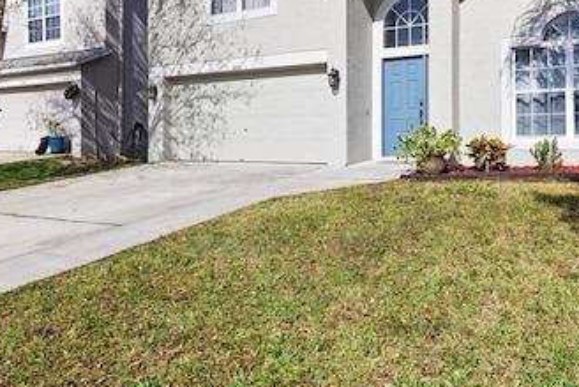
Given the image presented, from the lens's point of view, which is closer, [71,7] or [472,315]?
[472,315]

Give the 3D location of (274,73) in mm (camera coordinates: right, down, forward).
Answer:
(-305, -2929, 12985)

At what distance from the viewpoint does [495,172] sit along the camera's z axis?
827cm

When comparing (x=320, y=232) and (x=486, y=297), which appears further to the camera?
(x=320, y=232)

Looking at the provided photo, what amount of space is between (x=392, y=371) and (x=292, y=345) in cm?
74

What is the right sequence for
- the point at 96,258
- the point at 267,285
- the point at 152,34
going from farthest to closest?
1. the point at 152,34
2. the point at 96,258
3. the point at 267,285

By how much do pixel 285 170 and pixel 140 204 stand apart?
3.53 meters

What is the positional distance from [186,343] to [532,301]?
2.52 m

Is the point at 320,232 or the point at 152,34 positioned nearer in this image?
the point at 320,232

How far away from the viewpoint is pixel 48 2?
742 inches

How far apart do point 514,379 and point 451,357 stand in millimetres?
418

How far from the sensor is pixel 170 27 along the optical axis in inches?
575

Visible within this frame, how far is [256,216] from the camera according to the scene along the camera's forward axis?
6.92 m

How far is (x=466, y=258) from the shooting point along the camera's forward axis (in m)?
4.76

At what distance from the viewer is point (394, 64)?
447 inches

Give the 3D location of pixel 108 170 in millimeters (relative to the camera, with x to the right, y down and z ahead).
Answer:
(-4137, -589, 13433)

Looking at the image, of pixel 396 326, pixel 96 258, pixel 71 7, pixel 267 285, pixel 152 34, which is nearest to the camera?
pixel 396 326

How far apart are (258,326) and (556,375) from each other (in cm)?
204

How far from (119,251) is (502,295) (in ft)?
13.1

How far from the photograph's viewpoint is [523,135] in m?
9.61

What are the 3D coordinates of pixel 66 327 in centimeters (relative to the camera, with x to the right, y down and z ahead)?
(-159, 96, 433)

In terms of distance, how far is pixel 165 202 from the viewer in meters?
8.74

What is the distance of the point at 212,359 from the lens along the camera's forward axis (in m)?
3.65
